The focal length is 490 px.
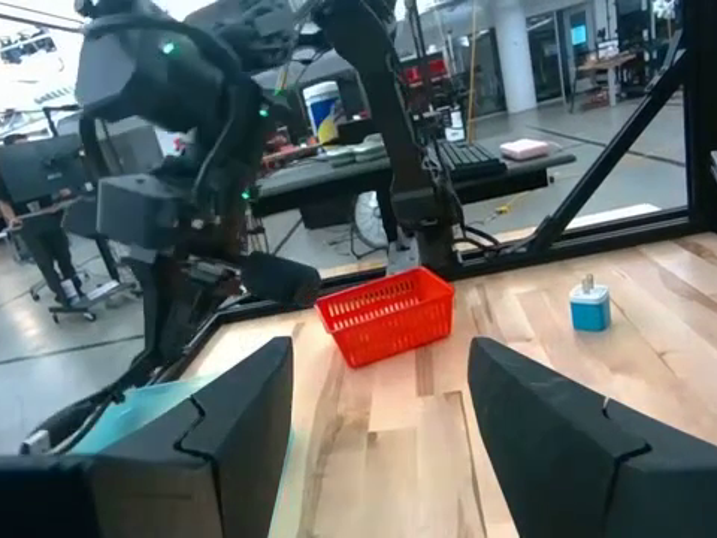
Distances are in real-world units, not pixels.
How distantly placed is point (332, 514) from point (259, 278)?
196 millimetres

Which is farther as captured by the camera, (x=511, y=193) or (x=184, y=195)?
(x=511, y=193)

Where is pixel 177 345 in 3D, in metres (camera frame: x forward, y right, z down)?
(0.359, -0.138, 0.058)

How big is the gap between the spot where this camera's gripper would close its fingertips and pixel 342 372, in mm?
464

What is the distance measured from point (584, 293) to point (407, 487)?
292mm

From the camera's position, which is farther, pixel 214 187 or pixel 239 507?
pixel 214 187

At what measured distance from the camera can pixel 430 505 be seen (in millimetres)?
363

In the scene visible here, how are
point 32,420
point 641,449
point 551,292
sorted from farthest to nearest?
1. point 32,420
2. point 551,292
3. point 641,449

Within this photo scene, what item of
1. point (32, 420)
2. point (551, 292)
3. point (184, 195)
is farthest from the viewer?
point (32, 420)

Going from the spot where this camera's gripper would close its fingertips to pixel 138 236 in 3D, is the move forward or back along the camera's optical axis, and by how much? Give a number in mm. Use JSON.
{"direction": "forward", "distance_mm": 192}

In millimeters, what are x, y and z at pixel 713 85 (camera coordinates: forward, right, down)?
(613, 438, -226)

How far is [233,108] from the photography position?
1.041ft

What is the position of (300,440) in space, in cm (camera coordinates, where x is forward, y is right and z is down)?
(46.2, -5.6, 16.5)

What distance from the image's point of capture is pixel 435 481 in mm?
381

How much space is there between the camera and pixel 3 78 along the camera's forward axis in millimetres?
4044

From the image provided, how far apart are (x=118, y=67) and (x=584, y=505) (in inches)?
12.34

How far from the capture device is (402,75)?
2.061ft

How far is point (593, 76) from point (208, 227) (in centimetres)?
505.5

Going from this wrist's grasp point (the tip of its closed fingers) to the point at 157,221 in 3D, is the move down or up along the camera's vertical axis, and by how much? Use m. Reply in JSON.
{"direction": "up", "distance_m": 0.050}

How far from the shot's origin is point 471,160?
1.070 metres

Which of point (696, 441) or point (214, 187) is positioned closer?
point (696, 441)

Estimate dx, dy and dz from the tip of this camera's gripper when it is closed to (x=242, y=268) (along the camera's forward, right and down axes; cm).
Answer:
(22.8, -8.7, -2.1)

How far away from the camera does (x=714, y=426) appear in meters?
0.370

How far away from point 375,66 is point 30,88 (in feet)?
15.578

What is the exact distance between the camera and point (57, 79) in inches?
161.19

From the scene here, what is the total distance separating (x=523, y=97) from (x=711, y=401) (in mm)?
4632

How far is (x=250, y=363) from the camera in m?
0.088
